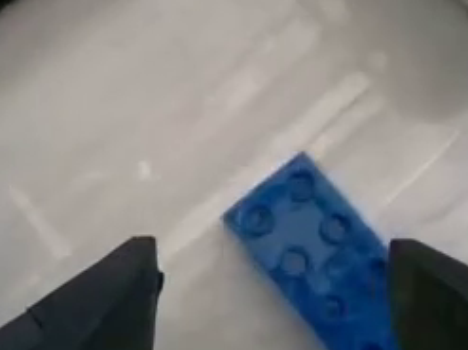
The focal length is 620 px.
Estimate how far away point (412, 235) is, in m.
0.195
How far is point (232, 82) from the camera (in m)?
0.209
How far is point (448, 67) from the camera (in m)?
0.207
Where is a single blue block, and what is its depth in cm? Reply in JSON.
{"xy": [323, 269], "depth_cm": 17.6}
